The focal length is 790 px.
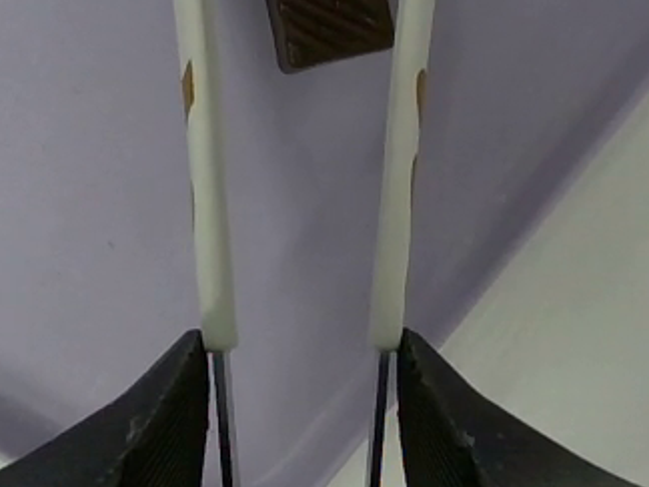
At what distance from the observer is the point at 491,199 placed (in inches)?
7.60

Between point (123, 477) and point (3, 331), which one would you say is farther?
point (3, 331)

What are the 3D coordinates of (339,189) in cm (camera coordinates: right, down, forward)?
(0.4, -1.3, 18.9)

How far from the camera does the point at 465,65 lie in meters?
0.183

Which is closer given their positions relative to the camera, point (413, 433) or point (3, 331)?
point (413, 433)

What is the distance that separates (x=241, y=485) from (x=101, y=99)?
0.353 feet

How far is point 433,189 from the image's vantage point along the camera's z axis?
19.1 cm

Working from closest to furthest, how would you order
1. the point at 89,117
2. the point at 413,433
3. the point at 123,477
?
the point at 123,477 → the point at 413,433 → the point at 89,117

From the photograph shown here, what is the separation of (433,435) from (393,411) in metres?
0.107

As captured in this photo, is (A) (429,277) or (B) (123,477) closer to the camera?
(B) (123,477)

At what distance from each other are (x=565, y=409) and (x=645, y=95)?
8.6cm

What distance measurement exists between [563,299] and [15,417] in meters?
0.145

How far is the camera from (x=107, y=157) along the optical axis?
182 millimetres

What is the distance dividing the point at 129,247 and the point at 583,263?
0.377 ft

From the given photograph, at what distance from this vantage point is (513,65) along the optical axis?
0.184 metres

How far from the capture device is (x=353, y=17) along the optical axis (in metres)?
0.163

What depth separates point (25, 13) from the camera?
17.1 cm

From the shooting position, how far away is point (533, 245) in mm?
198

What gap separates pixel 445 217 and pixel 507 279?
0.079 feet

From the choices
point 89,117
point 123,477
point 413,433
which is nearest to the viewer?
point 123,477

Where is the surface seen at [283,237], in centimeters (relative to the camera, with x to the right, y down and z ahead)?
(-1.0, -0.1, 19.1)

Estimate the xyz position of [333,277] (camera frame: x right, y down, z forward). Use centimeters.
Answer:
(0.2, 0.8, 19.5)

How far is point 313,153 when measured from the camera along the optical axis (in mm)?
186
